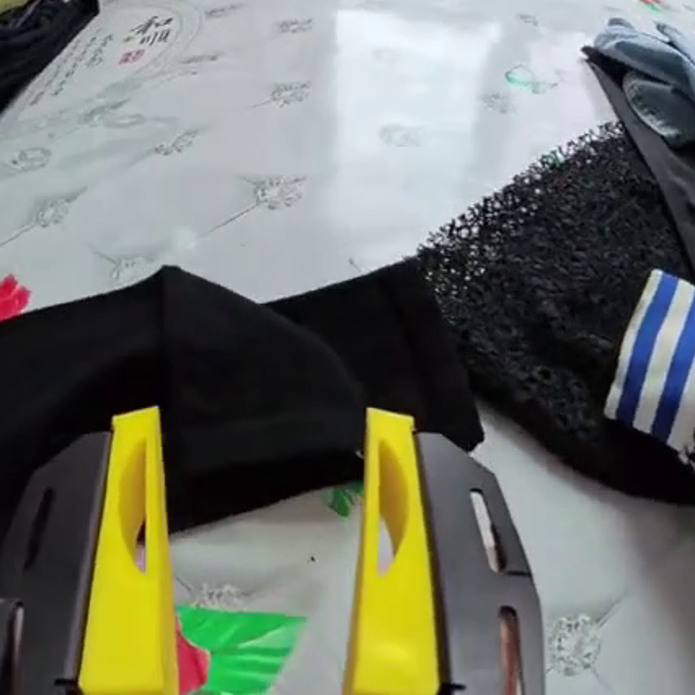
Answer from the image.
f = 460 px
the spot at (279, 557) depth	9.1 in
estimated depth of the spot at (49, 343)	11.1 in
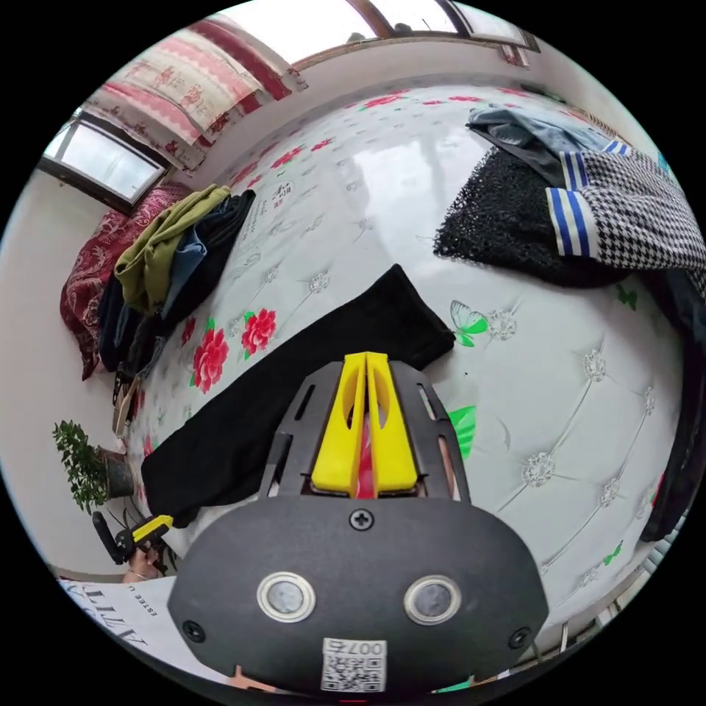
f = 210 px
the spot at (254, 343) depth	13.3 in
estimated depth of the spot at (322, 240)	12.9 in
